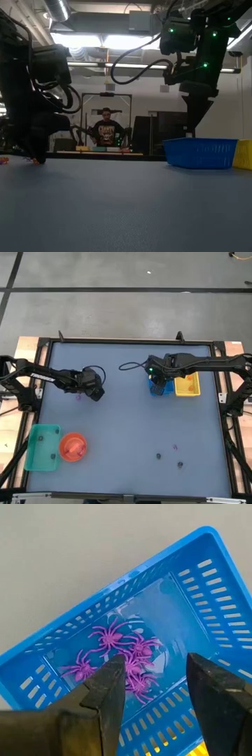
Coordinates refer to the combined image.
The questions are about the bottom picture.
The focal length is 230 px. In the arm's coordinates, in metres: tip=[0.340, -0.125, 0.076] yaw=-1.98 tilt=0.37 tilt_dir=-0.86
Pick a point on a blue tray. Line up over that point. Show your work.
Blue tray: pixel (236, 630)
Where the gripper would land: (129, 649)
Error right in the image ≈ 0.075 m
Error up in the image ≈ 0.017 m
Image right, in the arm's axes = (cos(yaw), sin(yaw)) = (cos(-1.98), sin(-1.98)) = (-0.398, -0.917)
Image up, in the arm's axes = (-sin(yaw), cos(yaw)) = (0.917, -0.398)
Move = error right × image right + error up × image up = 0.075 × (-0.398, -0.917) + 0.017 × (0.917, -0.398) = (-0.014, -0.076) m
New position = tip + move = (0.340, -0.125) + (-0.014, -0.076) = (0.326, -0.201) m
Distance to move = √((-0.014)² + (-0.076)²) = 0.077 m
Lined up to begin with (within 0.02 m)? 0.077 ≥ 0.02, so no
